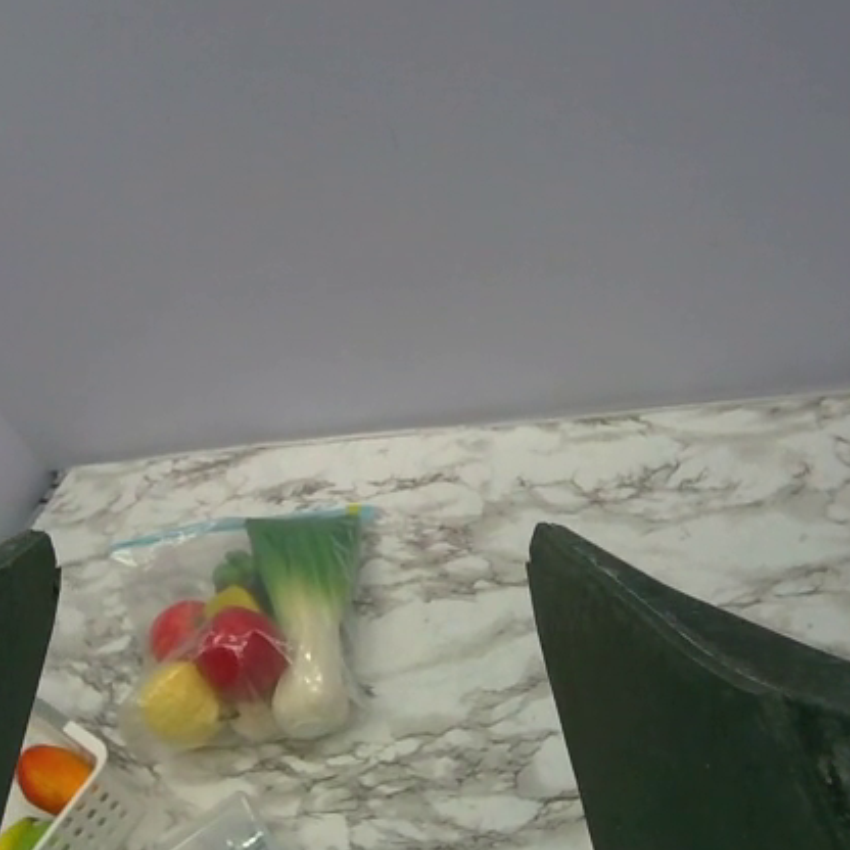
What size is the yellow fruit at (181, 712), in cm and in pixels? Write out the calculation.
Actual size ≈ 7.0 cm
Edges: (153, 672), (203, 742)
Size in pixels = sqrt((203 - 153)^2 + (742 - 672)^2) = 86 px
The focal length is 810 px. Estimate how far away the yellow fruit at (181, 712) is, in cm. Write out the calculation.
Depth = focal length * actual size / size in pixels = 810 * 7.0 / 86 = 65.9 cm
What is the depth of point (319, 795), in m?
0.622
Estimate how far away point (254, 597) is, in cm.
71.7
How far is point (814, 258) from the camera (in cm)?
66.3
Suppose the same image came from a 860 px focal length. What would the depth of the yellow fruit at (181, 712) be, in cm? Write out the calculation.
Depth = focal length * actual size / size in pixels = 860 * 7.0 / 86 = 70.0 cm
